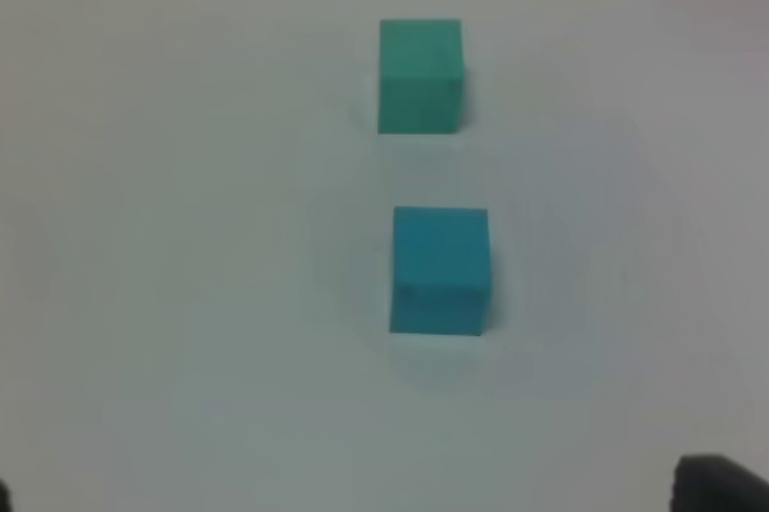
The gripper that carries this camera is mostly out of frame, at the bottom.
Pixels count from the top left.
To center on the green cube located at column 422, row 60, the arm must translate right.
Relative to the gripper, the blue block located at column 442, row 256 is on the right.
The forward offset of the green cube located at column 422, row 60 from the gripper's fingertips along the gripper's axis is 354 millimetres.
